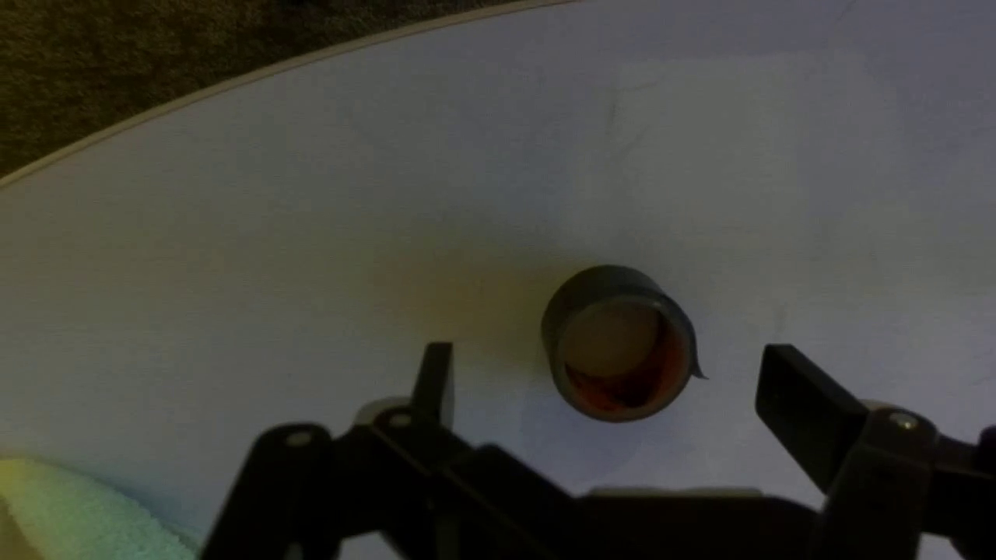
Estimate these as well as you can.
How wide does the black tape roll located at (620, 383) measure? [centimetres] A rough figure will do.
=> 5 centimetres
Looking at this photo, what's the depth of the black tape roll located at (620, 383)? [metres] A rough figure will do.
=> 0.21 metres
